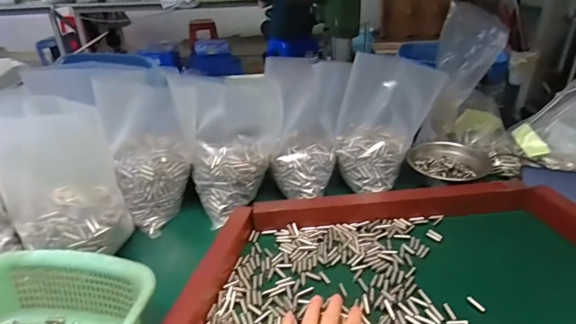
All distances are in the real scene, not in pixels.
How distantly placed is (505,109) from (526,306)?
55.5 cm

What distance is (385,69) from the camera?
56.5cm

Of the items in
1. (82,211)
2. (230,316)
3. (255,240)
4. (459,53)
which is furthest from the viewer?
(459,53)

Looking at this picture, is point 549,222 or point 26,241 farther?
point 549,222

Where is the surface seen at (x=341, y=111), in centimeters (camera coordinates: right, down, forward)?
(8.4, -7.9, 59.3)

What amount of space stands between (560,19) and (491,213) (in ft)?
1.310

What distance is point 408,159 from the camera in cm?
62.2

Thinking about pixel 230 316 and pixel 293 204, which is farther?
pixel 293 204

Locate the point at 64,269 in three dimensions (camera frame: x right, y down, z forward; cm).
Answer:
(-23.8, 11.5, 40.2)

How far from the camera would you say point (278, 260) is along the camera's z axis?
49.3cm

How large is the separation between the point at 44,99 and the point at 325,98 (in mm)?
368

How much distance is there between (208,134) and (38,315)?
309mm

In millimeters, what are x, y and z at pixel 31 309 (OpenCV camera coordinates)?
(-286, 165, 420)

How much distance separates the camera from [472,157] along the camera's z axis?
631 millimetres

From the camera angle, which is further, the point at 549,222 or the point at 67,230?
the point at 549,222

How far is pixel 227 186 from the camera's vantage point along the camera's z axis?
1.853 ft

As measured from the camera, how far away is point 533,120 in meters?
0.685

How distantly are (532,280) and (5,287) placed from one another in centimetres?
61.3

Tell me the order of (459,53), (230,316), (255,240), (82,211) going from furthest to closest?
(459,53), (255,240), (82,211), (230,316)

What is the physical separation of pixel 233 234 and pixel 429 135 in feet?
1.304

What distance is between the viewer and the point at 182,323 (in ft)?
1.238

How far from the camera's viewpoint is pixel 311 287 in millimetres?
445

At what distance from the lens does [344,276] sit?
0.460 meters
